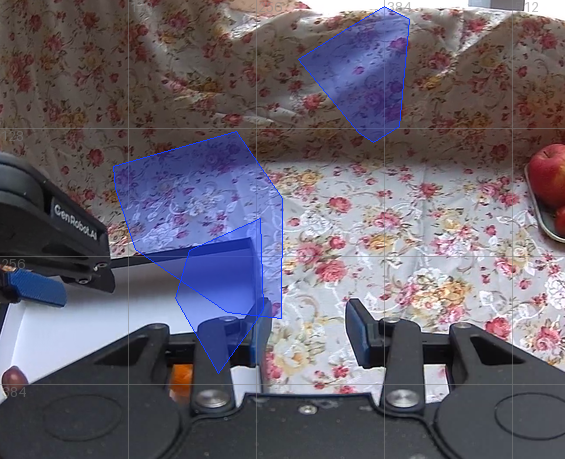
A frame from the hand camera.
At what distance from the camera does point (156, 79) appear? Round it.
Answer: 38 centimeters
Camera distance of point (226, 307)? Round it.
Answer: 28 centimeters
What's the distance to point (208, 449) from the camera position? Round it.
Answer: 4 centimeters
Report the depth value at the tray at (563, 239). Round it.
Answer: 25 centimeters
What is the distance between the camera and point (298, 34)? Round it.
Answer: 36 centimeters
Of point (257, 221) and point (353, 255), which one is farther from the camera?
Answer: Point (257, 221)
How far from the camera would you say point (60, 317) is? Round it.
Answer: 30 centimeters
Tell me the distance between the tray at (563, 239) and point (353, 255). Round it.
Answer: 24 centimeters
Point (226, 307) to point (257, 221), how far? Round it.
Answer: 11 centimeters
